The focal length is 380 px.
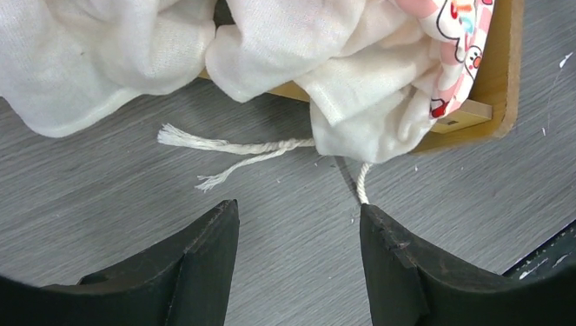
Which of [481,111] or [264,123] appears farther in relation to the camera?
[264,123]

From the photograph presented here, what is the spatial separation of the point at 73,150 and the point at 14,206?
0.051 m

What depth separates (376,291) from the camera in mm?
115

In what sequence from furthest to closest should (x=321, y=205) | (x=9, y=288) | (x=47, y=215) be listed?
(x=321, y=205) > (x=47, y=215) > (x=9, y=288)

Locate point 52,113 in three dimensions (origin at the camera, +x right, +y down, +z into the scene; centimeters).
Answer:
(-12.4, -2.6, 20.3)

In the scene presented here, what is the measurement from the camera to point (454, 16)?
17.9cm

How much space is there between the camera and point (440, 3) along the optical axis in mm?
169

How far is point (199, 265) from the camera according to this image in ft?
0.308

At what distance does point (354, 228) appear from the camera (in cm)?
31.4

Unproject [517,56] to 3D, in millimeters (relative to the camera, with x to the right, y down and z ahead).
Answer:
(149, -69, 236)

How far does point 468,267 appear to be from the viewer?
0.080 meters

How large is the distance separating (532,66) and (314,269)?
0.309 meters

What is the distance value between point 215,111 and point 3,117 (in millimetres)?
142

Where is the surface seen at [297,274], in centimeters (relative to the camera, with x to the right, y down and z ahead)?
(0.8, 8.8, 29.8)

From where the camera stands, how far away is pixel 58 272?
0.851ft

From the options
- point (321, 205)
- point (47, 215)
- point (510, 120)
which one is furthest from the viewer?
point (321, 205)

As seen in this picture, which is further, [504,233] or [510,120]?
[504,233]

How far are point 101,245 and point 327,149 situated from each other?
0.171 m

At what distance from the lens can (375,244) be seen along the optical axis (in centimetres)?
11.1

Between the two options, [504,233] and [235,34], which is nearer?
[235,34]

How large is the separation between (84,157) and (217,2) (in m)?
0.149

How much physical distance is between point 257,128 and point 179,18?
0.124 metres

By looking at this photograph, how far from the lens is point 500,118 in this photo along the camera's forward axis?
0.232m
